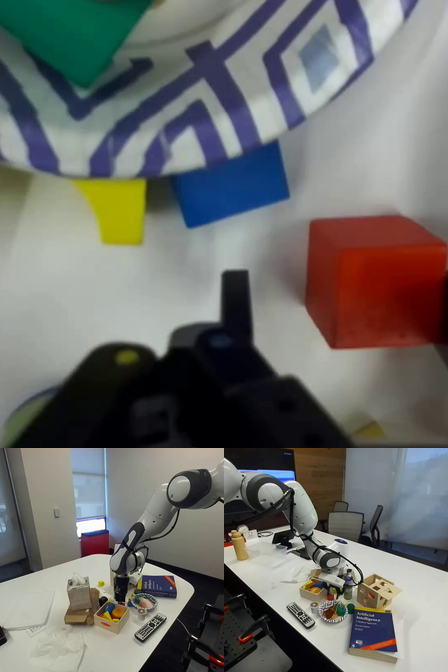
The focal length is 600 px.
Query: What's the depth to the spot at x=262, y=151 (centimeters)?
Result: 15.8 cm
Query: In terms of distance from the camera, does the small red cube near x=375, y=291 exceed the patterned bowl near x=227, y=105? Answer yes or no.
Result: yes
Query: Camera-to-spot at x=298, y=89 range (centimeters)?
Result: 13.3 cm
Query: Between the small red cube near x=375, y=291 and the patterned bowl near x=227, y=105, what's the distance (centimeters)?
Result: 6.4 cm
